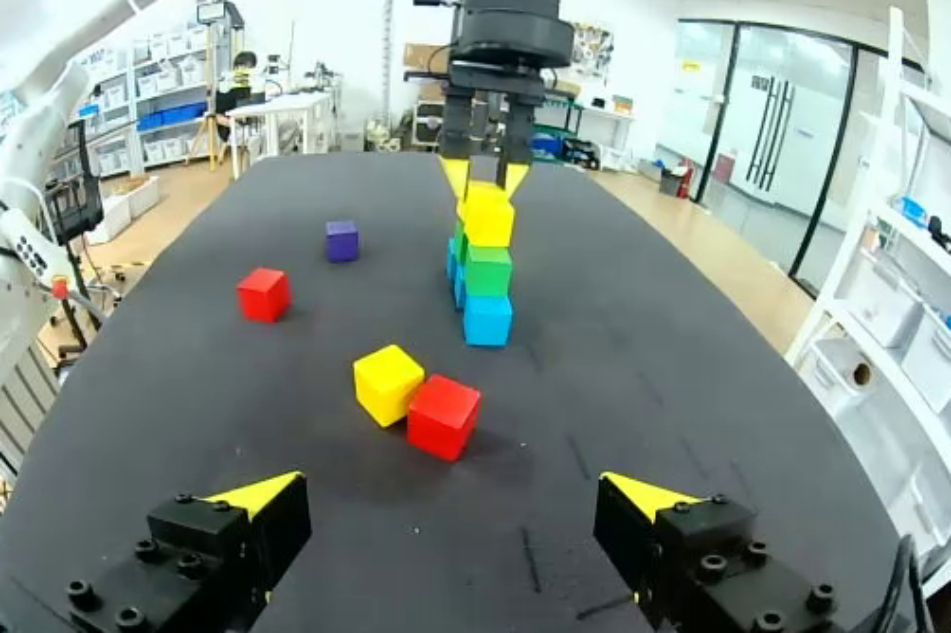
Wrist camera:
gripper aperture needed for the red cube at (444, 408)? Answer in centimetres. A rough figure will do. Leave out the unit. Answer: 3
Please tell me the depth of the yellow cube at (389, 376) as seen from the camera. Answer in centimetres. A rough figure will do. Leave out the unit. Answer: 22
What is the depth value of the purple cube at (338, 230)? Answer in centimetres. A rough figure will do. Leave out the unit. Answer: 36
